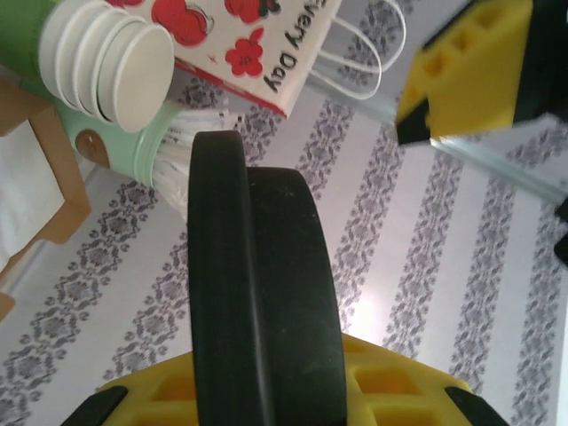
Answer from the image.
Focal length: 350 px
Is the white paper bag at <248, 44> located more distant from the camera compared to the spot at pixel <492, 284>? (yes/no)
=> No.
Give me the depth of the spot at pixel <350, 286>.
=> It's roughly 64.4 cm from the lens.
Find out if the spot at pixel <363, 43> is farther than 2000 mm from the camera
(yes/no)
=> No.
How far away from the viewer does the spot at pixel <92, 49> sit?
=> Roughly 24.2 cm.
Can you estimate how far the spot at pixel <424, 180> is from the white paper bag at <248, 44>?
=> Around 53.1 cm.
